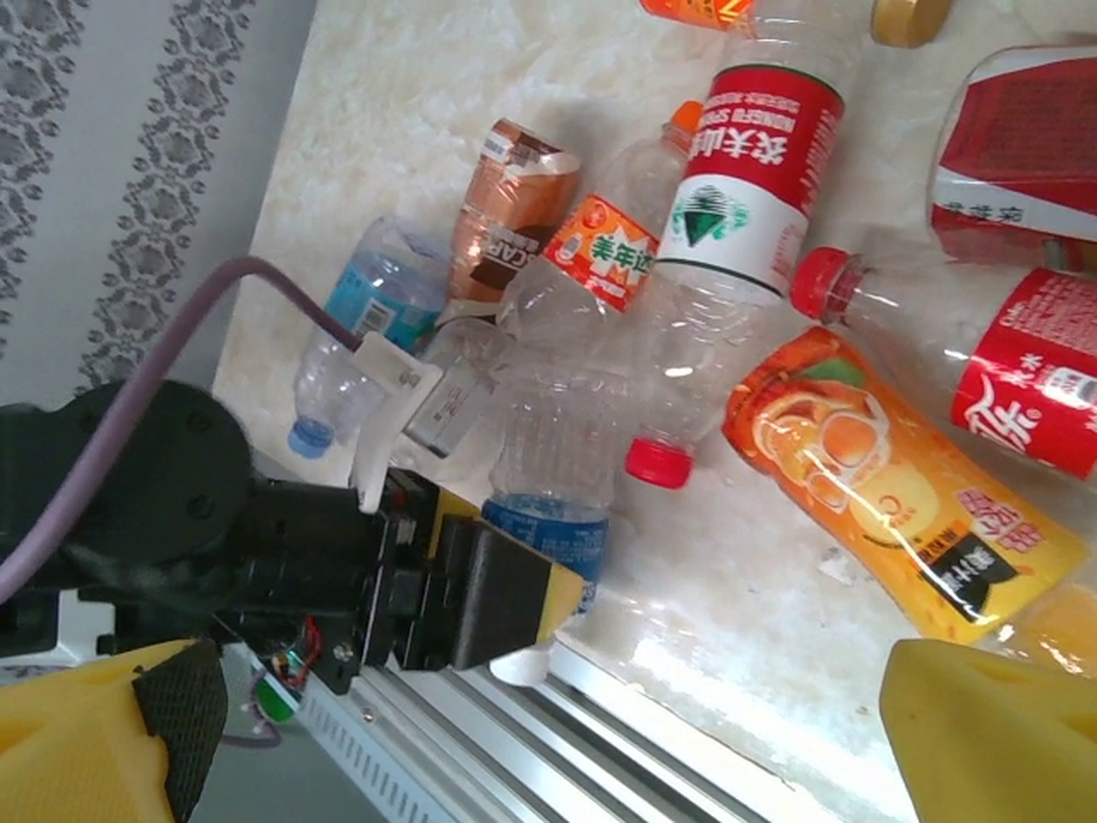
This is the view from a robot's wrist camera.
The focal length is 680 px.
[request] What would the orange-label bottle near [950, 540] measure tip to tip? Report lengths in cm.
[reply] 12.1
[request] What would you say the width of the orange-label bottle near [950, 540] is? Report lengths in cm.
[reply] 5.3
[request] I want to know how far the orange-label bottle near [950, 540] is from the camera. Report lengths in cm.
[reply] 22.3
